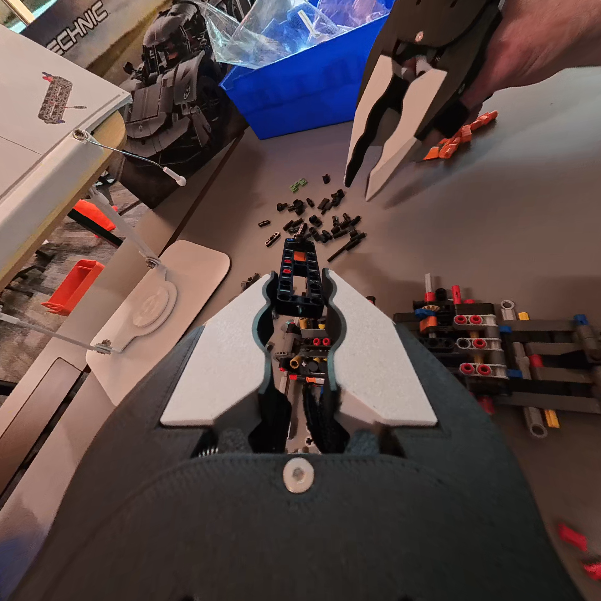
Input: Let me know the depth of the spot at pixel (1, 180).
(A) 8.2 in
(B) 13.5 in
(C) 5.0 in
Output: A
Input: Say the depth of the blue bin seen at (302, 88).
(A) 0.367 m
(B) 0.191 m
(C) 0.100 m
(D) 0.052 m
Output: A
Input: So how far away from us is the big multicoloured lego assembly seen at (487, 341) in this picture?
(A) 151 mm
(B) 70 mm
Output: A
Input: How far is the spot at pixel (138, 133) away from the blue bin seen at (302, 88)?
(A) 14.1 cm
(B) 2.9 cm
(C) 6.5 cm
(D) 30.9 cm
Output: D
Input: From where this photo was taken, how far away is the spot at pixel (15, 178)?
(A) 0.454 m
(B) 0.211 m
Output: B
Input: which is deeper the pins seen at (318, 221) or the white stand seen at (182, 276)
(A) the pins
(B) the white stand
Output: B
